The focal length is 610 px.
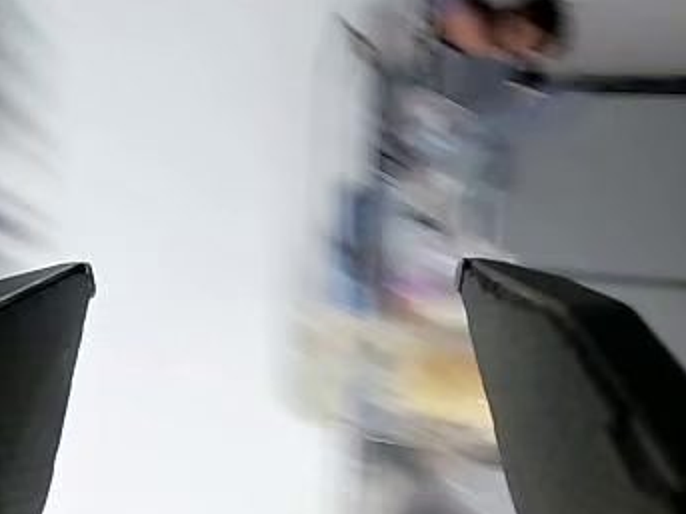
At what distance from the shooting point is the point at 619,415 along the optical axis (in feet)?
0.20

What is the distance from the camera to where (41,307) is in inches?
3.19

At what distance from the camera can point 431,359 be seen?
0.38m

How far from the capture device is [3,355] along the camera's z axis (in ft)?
0.23

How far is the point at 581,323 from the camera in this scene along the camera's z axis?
0.07 m

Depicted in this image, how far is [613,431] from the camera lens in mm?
62

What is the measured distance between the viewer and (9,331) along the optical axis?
0.230 feet

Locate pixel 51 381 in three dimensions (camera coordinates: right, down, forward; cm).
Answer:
(-4.3, 1.8, 8.5)

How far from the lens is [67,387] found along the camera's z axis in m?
0.09

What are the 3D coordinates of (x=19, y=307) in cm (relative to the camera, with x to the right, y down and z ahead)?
(-4.1, 0.6, 7.3)

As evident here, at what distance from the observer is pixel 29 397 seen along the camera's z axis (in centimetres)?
7.8
